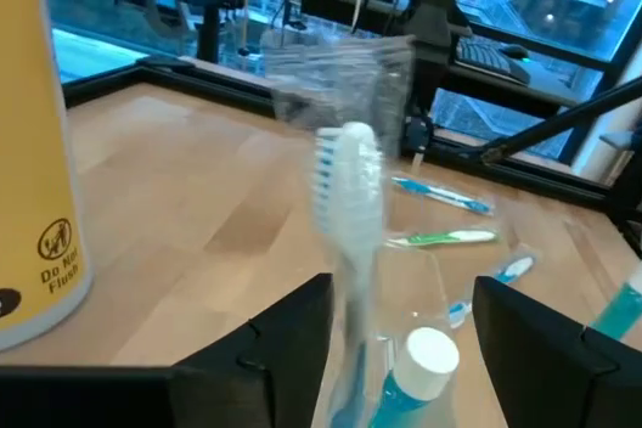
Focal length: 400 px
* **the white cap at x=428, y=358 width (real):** 22 mm
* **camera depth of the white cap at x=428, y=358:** 157 mm
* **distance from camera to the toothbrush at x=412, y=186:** 488 mm
